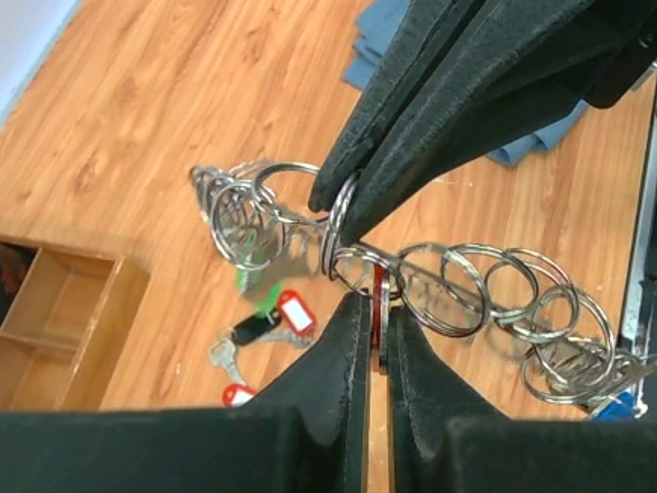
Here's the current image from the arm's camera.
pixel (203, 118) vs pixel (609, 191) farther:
pixel (203, 118)
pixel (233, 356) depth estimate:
523 mm
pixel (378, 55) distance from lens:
607 mm
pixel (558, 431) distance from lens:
33 mm
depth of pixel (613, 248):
476 mm
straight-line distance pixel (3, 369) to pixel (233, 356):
205 mm
